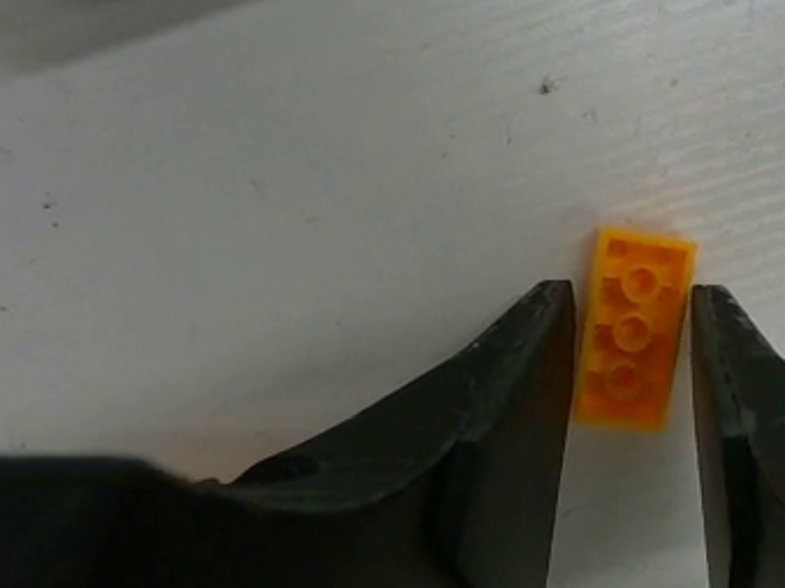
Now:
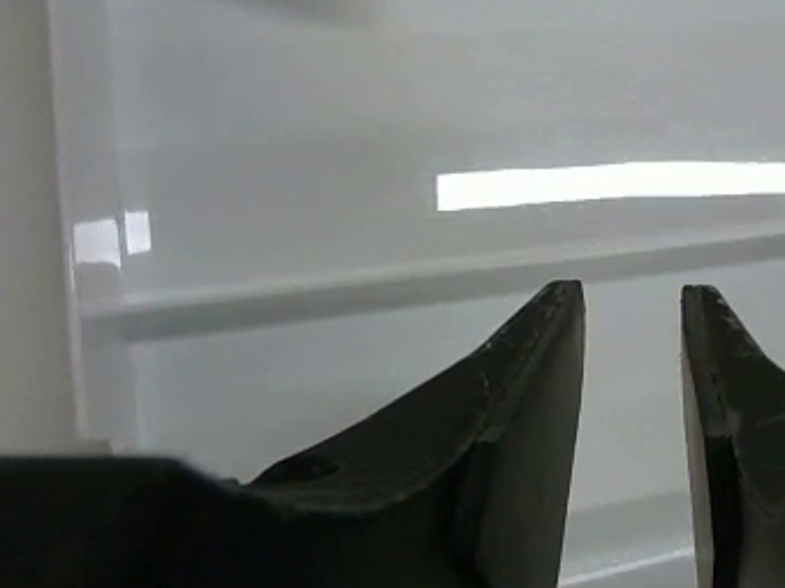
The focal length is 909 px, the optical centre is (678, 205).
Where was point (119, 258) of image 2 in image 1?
out of view
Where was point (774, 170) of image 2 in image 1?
out of view
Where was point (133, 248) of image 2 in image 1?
out of view
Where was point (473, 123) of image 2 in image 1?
out of view
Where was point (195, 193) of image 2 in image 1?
out of view
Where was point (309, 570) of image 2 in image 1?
on the gripper
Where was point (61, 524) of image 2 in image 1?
on the gripper
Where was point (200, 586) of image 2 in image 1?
on the gripper
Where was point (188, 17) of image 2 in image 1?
out of view
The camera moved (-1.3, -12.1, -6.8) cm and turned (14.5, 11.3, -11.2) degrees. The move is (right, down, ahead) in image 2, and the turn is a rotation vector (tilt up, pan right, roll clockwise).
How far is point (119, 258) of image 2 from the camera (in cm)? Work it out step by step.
Same point in image 1: out of view, so can't triangulate
Depth ≈ 19.8 cm
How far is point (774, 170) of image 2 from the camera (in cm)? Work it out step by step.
Same point in image 1: out of view, so can't triangulate
Depth ≈ 25.7 cm
